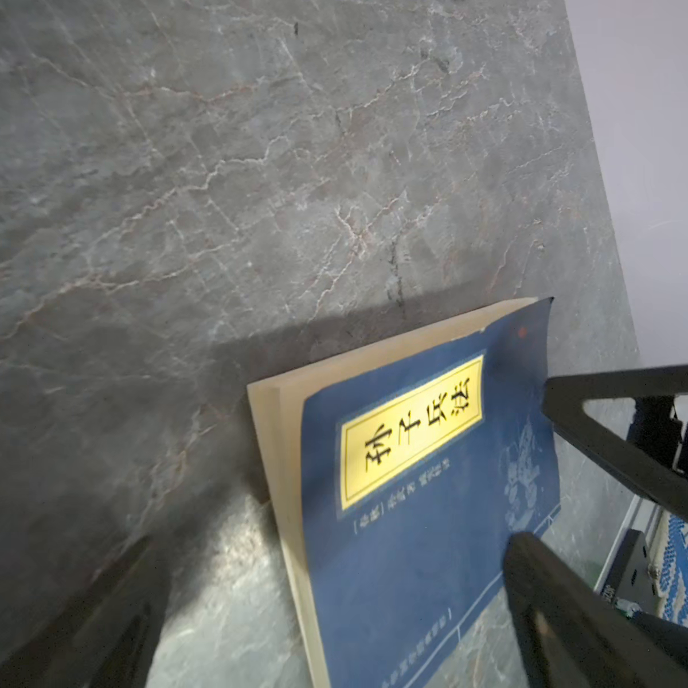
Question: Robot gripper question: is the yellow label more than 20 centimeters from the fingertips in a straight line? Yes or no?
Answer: no

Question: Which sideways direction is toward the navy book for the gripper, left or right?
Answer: right

